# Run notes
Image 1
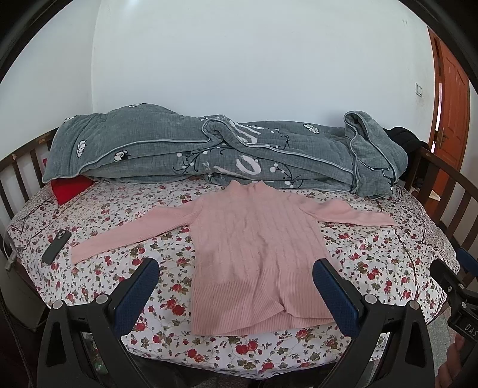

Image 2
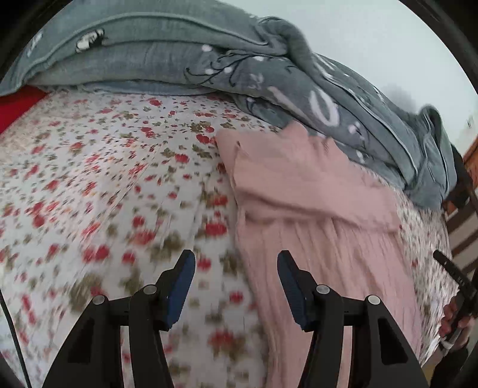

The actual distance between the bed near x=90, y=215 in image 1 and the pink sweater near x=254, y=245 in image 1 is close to 23.4 in.
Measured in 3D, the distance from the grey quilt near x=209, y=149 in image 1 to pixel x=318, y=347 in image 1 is 27.4 in.
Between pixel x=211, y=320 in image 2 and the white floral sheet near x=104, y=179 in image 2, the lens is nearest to pixel x=211, y=320 in image 2.
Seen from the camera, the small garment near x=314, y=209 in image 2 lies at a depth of 8.3 in.
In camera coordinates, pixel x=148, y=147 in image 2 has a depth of 8.7 in.
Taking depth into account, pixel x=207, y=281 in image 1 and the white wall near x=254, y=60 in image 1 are 38.2 in apart.
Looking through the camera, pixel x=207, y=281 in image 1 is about 13.9 in away.
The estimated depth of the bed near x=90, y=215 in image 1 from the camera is 20.6 in.
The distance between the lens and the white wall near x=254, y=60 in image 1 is 27.6 in.
